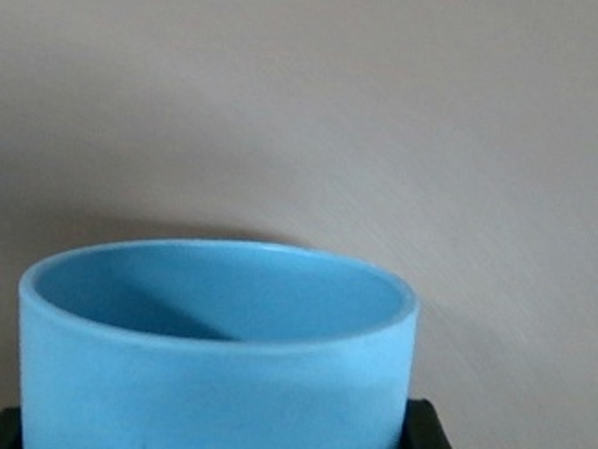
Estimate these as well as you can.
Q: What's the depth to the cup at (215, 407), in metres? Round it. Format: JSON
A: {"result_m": 0.11}
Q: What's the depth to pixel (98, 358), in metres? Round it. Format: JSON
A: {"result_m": 0.11}
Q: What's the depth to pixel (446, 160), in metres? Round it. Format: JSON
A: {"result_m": 0.21}
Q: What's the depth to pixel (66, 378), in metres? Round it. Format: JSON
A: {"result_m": 0.12}
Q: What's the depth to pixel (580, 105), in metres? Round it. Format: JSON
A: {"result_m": 0.22}
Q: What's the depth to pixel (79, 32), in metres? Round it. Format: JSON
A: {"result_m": 0.20}
